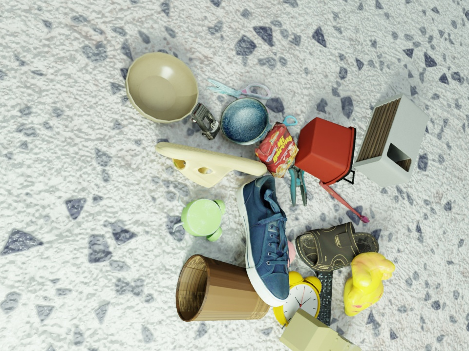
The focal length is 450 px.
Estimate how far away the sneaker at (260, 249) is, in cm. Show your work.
Opposite edges: (257, 177), (274, 306)
Real size across the line of sight ≈ 27.9 cm
Size in the image = √((274 − 257)² + (306 − 177)²) = 130 px
Depth = focal length × real size / size in the image = 450 × 27.9 / 130 = 96.6 cm
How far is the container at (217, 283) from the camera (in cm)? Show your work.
Opposite edges: (175, 306), (269, 306)
Real size across the line of sight ≈ 19.7 cm
Size in the image = 269 − 175 = 94 px
Depth = focal length × real size / size in the image = 450 × 19.7 / 94 = 94.3 cm
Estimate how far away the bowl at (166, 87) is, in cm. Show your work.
Opposite edges: (125, 87), (197, 87)
Real size across the line of sight ≈ 15.5 cm
Size in the image = 197 − 125 = 72 px
Depth = focal length × real size / size in the image = 450 × 15.5 / 72 = 96.9 cm
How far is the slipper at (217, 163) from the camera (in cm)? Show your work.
Opposite edges: (155, 148), (267, 172)
Real size across the line of sight ≈ 24.9 cm
Size in the image = √((267 − 155)² + (172 − 148)²) = 115 px
Depth = focal length × real size / size in the image = 450 × 24.9 / 115 = 97.4 cm
